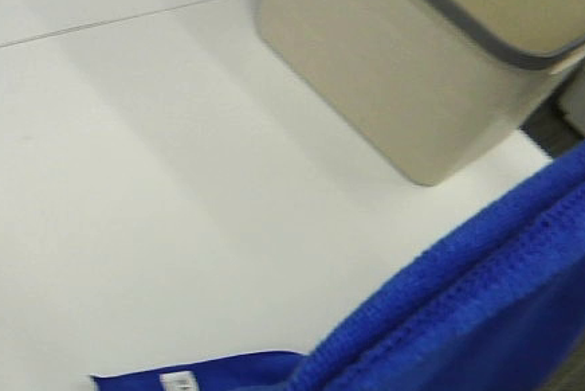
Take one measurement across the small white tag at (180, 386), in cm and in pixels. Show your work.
Real span ≈ 2.9 cm
Edges: (163, 386), (197, 386)
Apparent span = 197 - 163 = 34 px
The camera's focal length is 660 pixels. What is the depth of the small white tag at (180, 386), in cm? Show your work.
Distance from the camera = focal length × real span / apparent span = 660 × 2.9 / 34 = 56.3 cm
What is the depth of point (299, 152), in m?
0.732
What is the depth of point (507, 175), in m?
0.802
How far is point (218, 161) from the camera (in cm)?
69.5
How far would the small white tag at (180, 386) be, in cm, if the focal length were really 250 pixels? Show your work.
Distance from the camera = focal length × real span / apparent span = 250 × 2.9 / 34 = 21.3 cm
